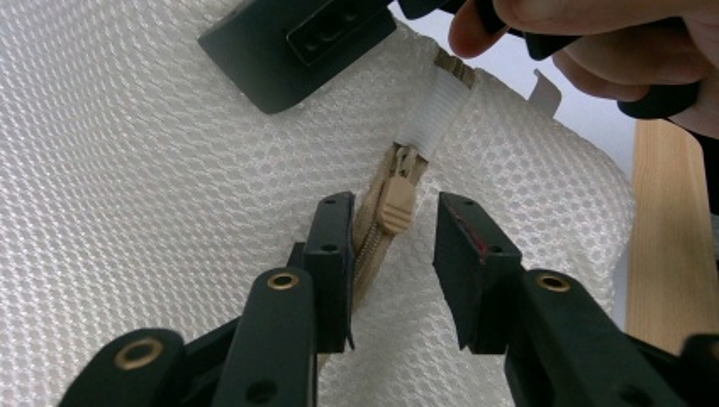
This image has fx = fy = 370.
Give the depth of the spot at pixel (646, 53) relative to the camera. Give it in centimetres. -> 9.8
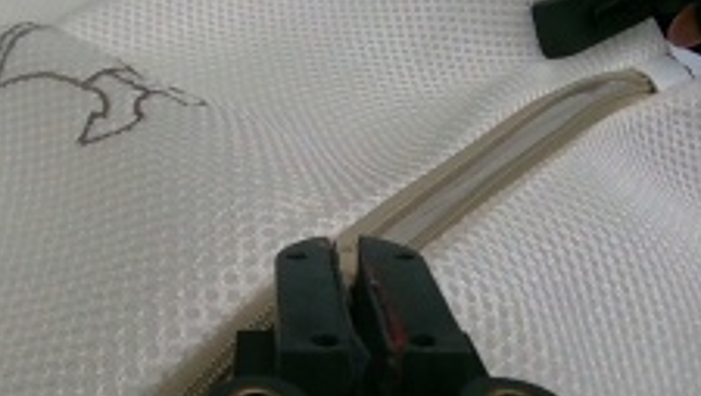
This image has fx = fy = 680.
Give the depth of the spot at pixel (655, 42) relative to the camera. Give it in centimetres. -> 27.4
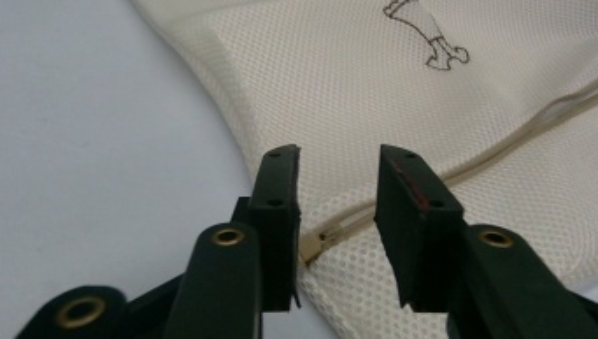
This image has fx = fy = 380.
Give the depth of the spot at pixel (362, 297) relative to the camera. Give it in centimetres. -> 16.4
